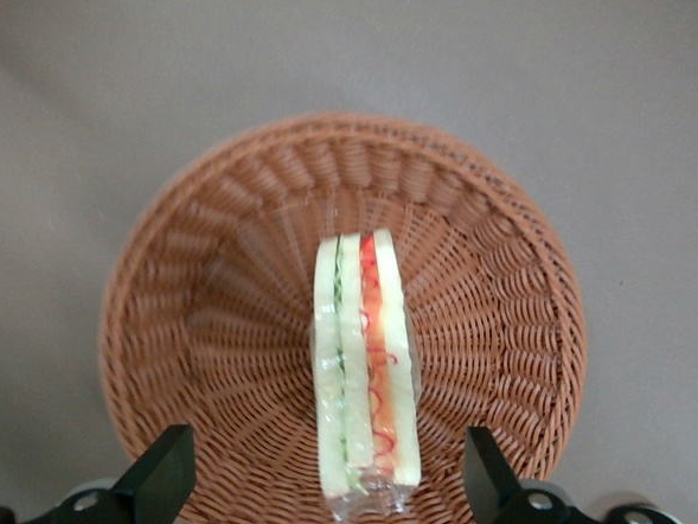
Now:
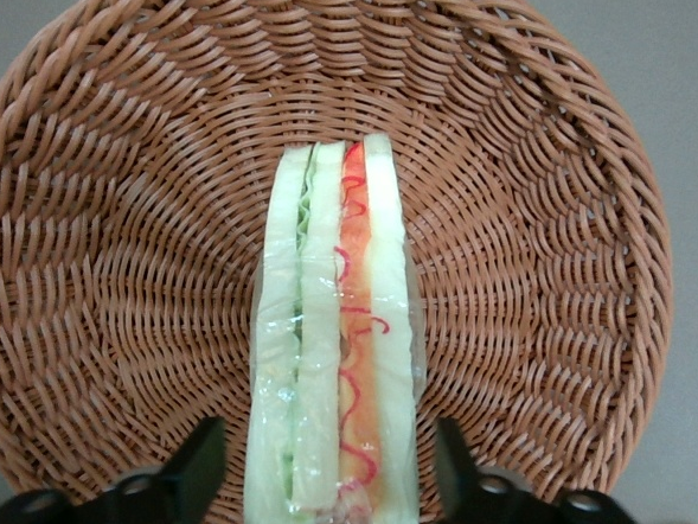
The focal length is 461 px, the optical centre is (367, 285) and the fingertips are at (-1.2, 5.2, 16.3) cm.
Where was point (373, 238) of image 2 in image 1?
[384, 303]
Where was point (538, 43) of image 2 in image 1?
[482, 173]
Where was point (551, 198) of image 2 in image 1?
[503, 262]
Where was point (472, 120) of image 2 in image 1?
[445, 212]
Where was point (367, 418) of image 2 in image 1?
[387, 415]
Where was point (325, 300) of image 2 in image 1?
[356, 345]
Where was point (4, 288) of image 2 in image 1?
[137, 345]
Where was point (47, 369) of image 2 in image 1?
[161, 398]
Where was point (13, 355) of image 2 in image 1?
[142, 389]
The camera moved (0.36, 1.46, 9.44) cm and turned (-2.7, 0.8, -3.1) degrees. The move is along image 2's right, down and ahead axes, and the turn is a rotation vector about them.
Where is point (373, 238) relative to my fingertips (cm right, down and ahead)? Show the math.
Same point in image 1: (384, 303)
Lens distortion: small
With the camera's turn undone = (384, 303) rotated by (2.7, -0.8, 3.1) degrees = (377, 282)
Disparity in y = 282 - 238 = 44 px
Pixels from centre = 282 - 285 = -3 px
Depth = (focal length × move down - pixels from centre × move ahead) / disparity = (461 × 1.46 - (-3) × 9.44) / 44 = (673.06 - (-28.32)) / 44 = 701.38 / 44 = 15.9 cm
Right of the camera = (x - centre x) × depth / focal length = (373 - 367) × 15.9 / 461 = 0.2 cm
Down from the camera = (y - centre y) × depth / focal length = (238 - 285) × 15.9 / 461 = -1.6 cm
Offset = (right, down, depth) - fingertips = (0.2, -1.6, 15.9) - (-1.2, 5.2, 16.3) = (1.4, -6.8, -0.4) cm
If I closed now, would that point be between the fingertips? no
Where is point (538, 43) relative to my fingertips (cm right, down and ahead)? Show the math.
Same point in image 1: (482, 173)
Lens distortion: small
With the camera's turn undone = (482, 173) rotated by (2.7, -0.8, 3.1) degrees = (483, 156)
Disparity in y = 156 - 43 = 113 px
Pixels from centre = 156 - 285 = -129 px
Depth = (focal length × move down - pixels from centre × move ahead) / disparity = (461 × 1.46 - (-129) × 9.44) / 113 = (673.06 - (-1217.76)) / 113 = 1890.82 / 113 = 16.7 cm
Right of the camera ≈ 6.3 cm
Down from the camera ≈ -8.9 cm
Offset = (right, down, depth) - fingertips = (6.3, -8.9, 16.7) - (-1.2, 5.2, 16.3) = (7.5, -14.1, 0.4) cm
If I closed now, would that point be between the fingertips? no
